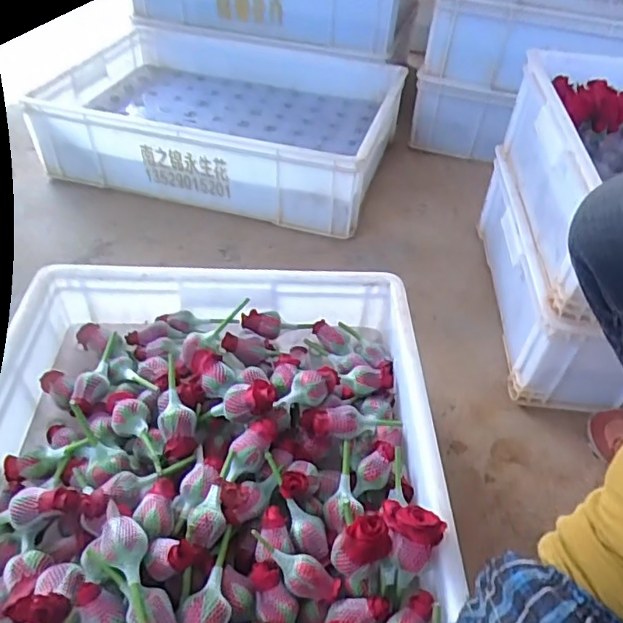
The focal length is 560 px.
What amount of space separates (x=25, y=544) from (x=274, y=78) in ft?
3.432

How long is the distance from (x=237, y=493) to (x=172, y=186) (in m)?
0.663

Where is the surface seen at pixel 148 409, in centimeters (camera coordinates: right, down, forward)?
(-16.5, 9.9, 57.1)

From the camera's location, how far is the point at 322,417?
55.5 cm

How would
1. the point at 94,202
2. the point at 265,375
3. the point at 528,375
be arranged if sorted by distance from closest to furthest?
the point at 265,375, the point at 528,375, the point at 94,202

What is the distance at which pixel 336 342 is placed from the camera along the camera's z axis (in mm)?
673

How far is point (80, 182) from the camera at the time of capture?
106.2 centimetres

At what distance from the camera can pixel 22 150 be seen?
1.123m

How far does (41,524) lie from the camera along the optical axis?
0.488m

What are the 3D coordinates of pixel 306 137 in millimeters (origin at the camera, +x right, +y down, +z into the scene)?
(-9, -334, 1083)

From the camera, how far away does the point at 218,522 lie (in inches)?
18.61

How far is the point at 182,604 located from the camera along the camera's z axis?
0.438m

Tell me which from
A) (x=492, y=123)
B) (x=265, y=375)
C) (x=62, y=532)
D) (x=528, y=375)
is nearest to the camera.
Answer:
(x=62, y=532)

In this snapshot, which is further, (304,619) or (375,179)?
(375,179)

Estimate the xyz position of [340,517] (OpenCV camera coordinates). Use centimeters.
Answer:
(2.6, 18.5, 50.5)

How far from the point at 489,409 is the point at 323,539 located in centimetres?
36.1

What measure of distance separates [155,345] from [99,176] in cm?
54.4

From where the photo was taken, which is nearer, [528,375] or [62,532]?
[62,532]

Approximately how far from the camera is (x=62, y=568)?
44.4cm

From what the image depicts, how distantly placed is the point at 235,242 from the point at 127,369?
0.396m

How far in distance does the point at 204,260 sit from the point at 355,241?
25.7 cm

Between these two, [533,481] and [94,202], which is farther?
[94,202]

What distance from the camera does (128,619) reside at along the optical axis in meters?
0.422
